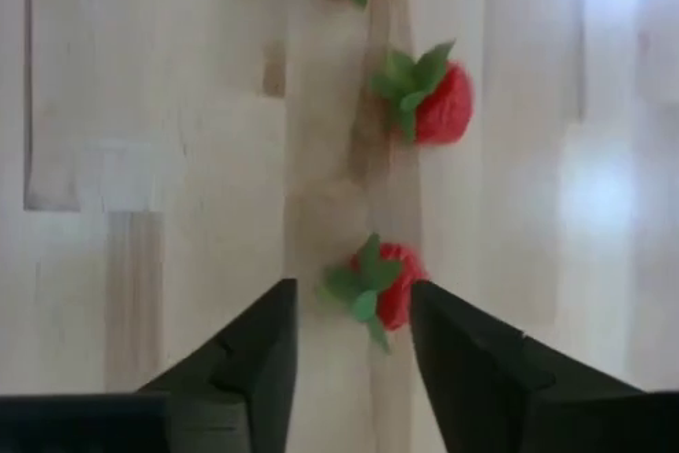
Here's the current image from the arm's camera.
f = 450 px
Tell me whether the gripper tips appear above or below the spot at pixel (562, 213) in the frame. below
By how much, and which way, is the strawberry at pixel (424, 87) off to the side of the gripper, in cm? 2.5 centimeters to the right
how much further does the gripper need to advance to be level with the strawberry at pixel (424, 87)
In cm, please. about 6.7 centimeters
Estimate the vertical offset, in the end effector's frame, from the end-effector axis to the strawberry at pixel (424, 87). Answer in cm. 4.5 centimeters up
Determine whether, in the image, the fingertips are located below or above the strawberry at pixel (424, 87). below
